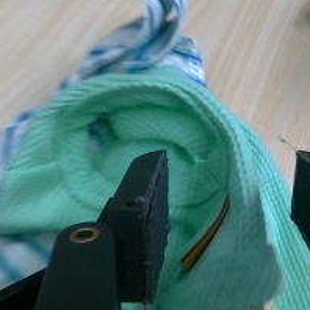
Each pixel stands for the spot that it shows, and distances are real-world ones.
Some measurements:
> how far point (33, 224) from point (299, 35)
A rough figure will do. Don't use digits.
eight inches
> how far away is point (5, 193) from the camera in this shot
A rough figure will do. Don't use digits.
five inches
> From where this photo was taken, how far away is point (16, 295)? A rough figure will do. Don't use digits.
three inches
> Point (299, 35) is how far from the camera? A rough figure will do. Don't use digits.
nine inches
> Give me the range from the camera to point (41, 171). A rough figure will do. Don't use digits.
six inches
